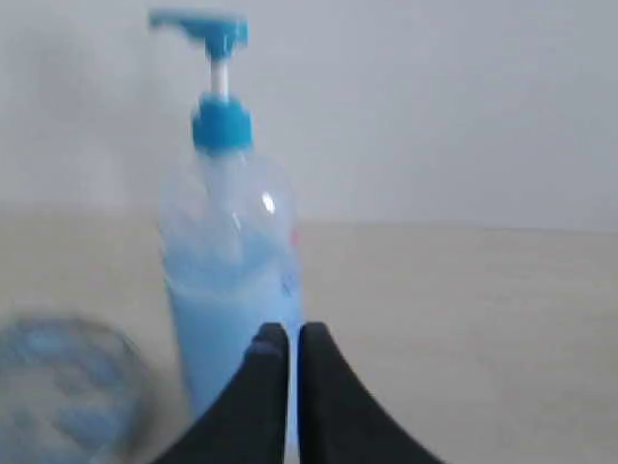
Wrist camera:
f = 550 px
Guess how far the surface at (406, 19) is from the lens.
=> Maybe 57.4 cm.
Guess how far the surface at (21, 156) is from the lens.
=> Maybe 67.0 cm.
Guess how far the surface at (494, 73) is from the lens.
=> Maybe 59.7 cm.
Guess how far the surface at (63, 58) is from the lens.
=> Maybe 61.1 cm.
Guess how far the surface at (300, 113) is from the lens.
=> Maybe 62.4 cm.
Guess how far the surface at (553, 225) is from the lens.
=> Maybe 67.7 cm.
